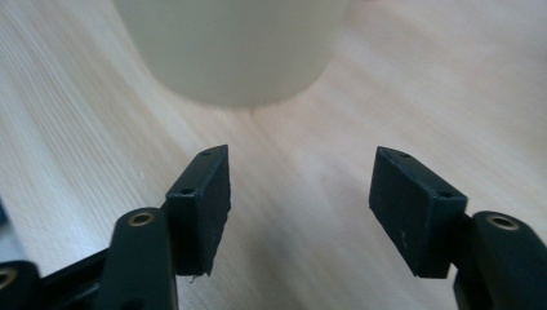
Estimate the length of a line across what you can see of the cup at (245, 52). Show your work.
True span: about 12.1 cm
Edges: (139, 52), (329, 52)
Apparent span = 329 - 139 = 190 px
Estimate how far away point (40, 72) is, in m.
0.188
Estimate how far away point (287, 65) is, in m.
0.160
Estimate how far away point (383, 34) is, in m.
0.244
